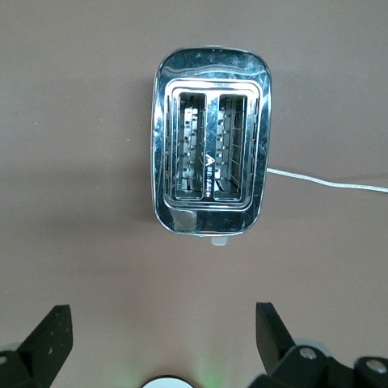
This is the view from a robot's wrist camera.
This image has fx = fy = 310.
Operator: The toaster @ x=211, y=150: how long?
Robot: 24.4 cm.
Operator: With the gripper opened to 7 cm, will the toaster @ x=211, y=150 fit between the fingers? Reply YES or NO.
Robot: NO.
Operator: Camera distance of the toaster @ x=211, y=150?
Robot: 41.1 cm.
